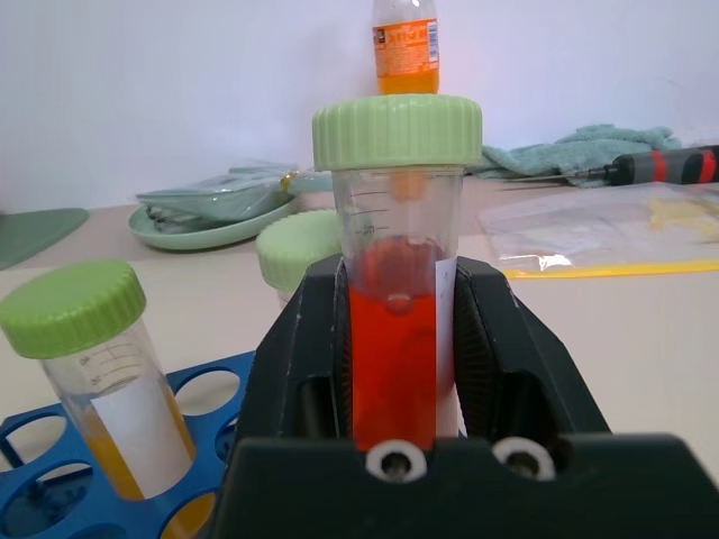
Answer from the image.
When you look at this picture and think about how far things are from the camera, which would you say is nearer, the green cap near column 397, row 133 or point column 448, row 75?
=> The green cap near column 397, row 133, it seems.
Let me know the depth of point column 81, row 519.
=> Looks like 5.4 inches.
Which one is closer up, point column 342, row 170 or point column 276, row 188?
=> The nearer one is point column 342, row 170.
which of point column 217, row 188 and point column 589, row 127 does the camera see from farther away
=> The farther one is point column 589, row 127.
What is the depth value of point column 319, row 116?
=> Close to 3.1 inches.
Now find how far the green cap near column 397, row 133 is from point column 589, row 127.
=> I'd say 21.5 inches.
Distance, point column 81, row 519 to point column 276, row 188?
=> About 13.6 inches apart.
